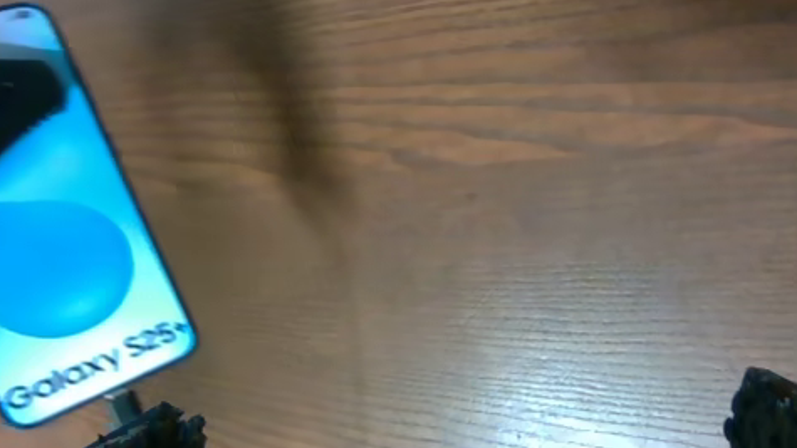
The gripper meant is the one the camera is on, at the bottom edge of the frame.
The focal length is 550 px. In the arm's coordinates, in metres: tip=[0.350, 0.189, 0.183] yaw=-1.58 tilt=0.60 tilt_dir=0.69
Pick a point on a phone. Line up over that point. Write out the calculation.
Phone: at (44, 264)
Where the gripper would land: (596, 317)
Offset right in the image ≈ -0.194 m
Offset up in the image ≈ 0.025 m
Image right, in the arm's axes = (cos(yaw), sin(yaw)) = (cos(-1.58), sin(-1.58)) = (-0.009, -1.000)
Image up, in the arm's axes = (-sin(yaw), cos(yaw)) = (1.000, -0.009)
Move = offset right × image right + offset up × image up = -0.194 × (-0.009, -1.000) + 0.025 × (1.000, -0.009) = (0.027, 0.194) m
New position = tip + move = (0.350, 0.189) + (0.027, 0.194) = (0.377, 0.383) m
Distance to move = √(0.027² + 0.194²) = 0.196 m
Lined up already (within 0.02 m)? 0.196 ≥ 0.02, so no
